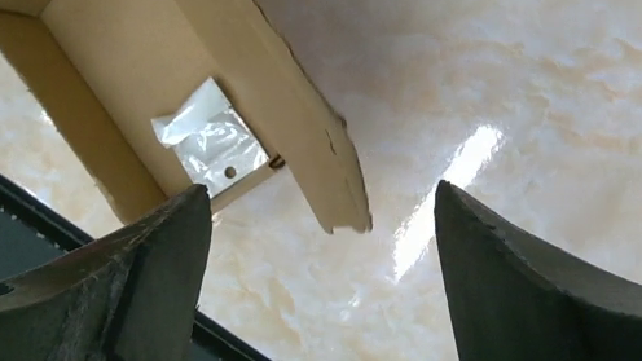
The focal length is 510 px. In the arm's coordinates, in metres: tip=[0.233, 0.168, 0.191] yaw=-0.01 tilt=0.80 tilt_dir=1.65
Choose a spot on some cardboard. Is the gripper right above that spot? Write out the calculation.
Cardboard: pixel (122, 7)
Where the gripper would land: (351, 134)
Error right in the image ≈ -0.150 m
Error up in the image ≈ 0.082 m
Image right, in the arm's axes = (cos(yaw), sin(yaw)) = (cos(-0.01), sin(-0.01)) = (1.000, -0.010)
Image up, in the arm's axes = (-sin(yaw), cos(yaw)) = (0.010, 1.000)
Move = error right × image right + error up × image up = -0.150 × (1.000, -0.010) + 0.082 × (0.010, 1.000) = (-0.149, 0.084) m
Goal = tip + move = (0.233, 0.168) + (-0.149, 0.084) = (0.084, 0.252) m
Length of the move = √((-0.149)² + 0.084²) = 0.171 m
Lined up (within 0.02 m)? 0.171 ≥ 0.02, so no
